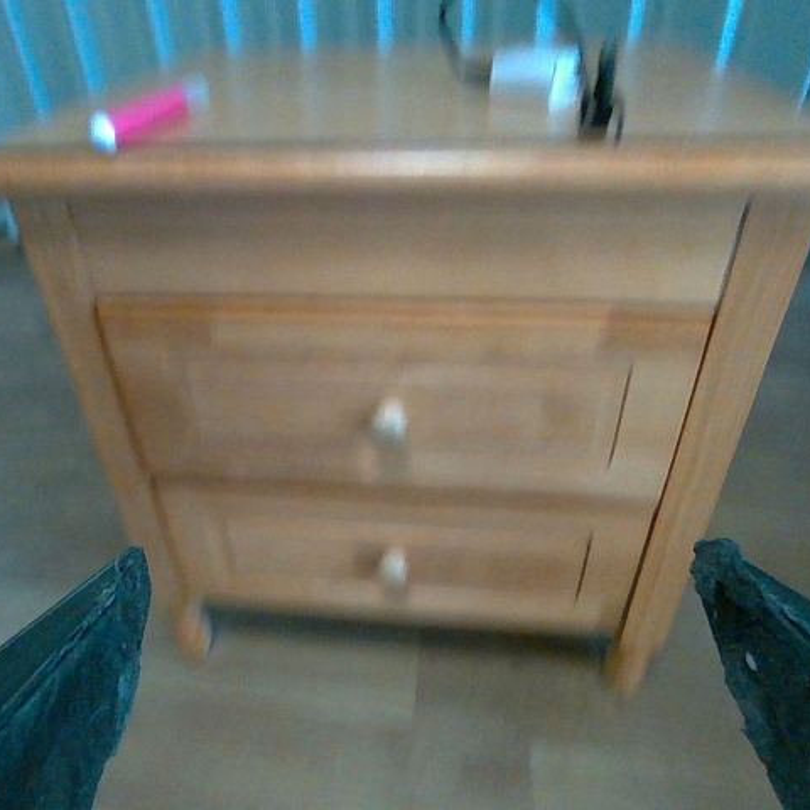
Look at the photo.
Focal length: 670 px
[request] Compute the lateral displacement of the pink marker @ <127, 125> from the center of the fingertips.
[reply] Should be 14 centimeters to the left.
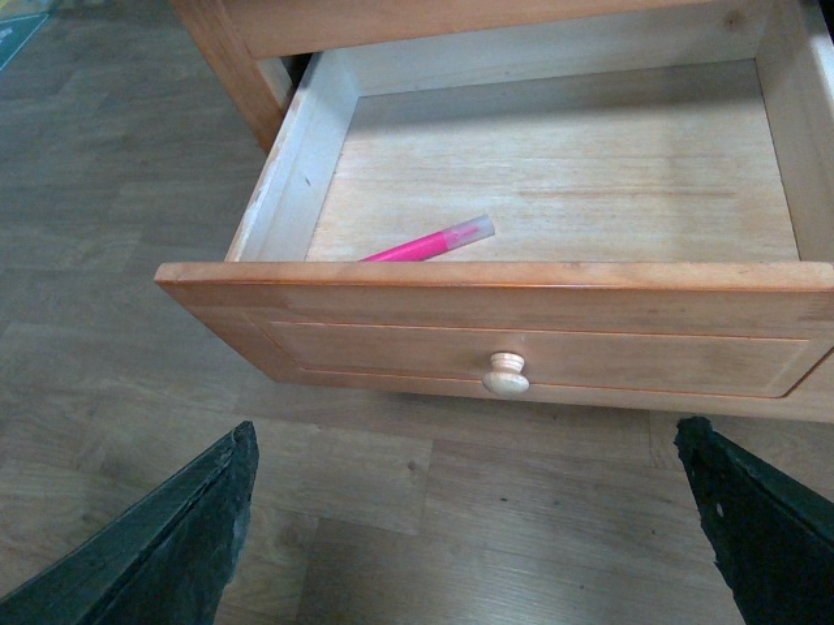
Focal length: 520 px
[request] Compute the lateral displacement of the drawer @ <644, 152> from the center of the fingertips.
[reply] Should be 16 centimeters to the right.
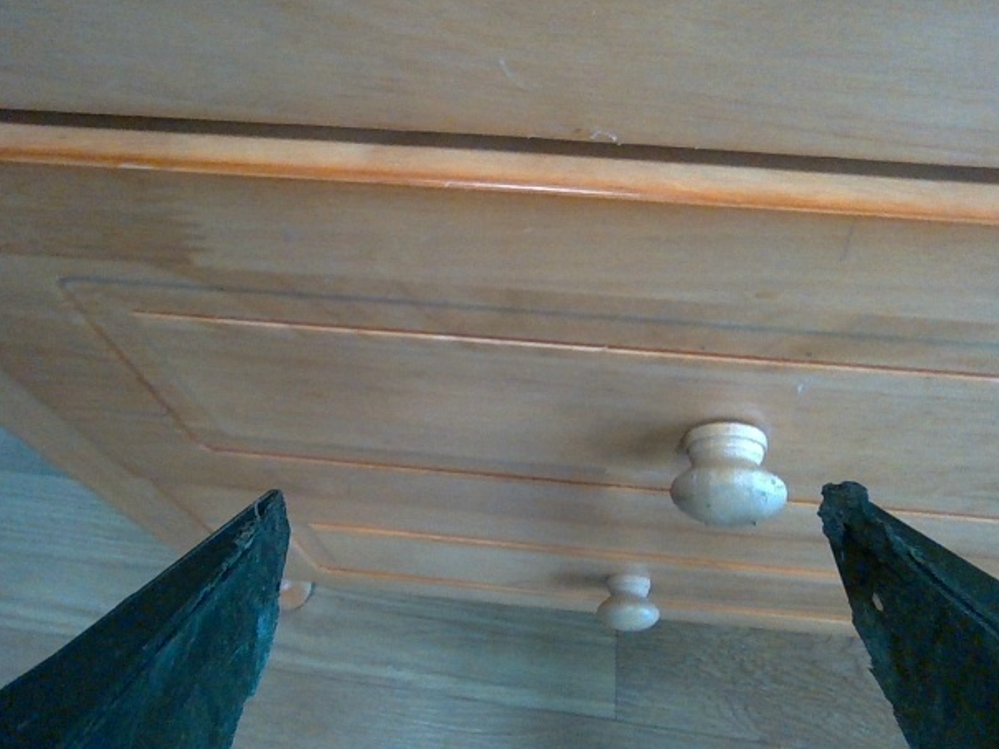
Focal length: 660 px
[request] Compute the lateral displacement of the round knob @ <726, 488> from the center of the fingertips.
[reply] Should be 4 centimeters to the right.
